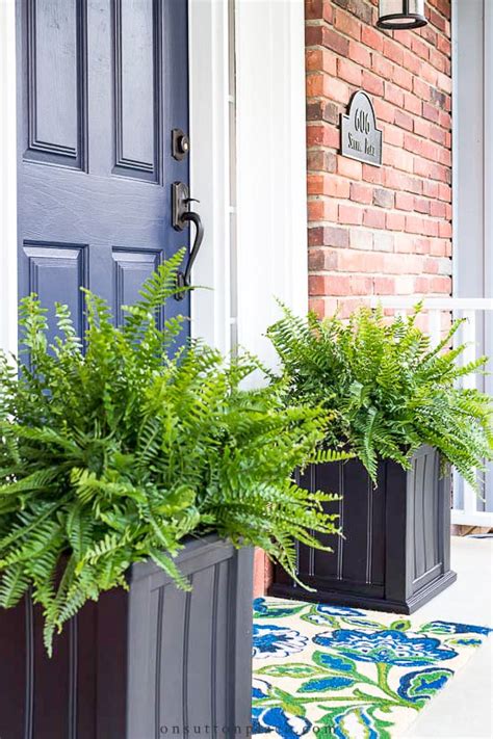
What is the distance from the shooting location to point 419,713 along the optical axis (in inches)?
82.3

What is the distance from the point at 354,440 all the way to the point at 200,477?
45.4 inches

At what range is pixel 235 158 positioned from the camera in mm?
2979

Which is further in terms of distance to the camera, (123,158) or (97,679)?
(123,158)

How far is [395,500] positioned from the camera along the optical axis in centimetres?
273

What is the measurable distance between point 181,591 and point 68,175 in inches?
46.2

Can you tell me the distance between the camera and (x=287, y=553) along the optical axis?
1633 millimetres

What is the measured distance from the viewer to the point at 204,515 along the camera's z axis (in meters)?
1.54

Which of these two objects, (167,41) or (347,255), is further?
(347,255)

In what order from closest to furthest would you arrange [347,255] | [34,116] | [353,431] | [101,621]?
[101,621] → [34,116] → [353,431] → [347,255]

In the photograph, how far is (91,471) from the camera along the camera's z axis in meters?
1.48

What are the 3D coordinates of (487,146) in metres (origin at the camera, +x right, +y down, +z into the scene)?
(1.11, -1.03, 4.57)

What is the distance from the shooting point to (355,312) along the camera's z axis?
3340 mm

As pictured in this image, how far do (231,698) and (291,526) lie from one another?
0.34 metres

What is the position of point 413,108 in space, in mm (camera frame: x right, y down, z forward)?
(660, -1032, 3926)

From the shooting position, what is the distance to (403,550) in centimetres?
272

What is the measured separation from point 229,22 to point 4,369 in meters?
1.70

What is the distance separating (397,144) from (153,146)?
1.37 m

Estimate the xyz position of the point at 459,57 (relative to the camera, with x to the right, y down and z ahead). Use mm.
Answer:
(979, -1437, 4570)

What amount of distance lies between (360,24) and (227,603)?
2.33 metres

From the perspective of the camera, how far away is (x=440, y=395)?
2.70 meters

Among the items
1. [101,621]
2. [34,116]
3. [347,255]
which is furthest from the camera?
[347,255]

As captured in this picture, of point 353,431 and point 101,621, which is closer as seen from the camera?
point 101,621
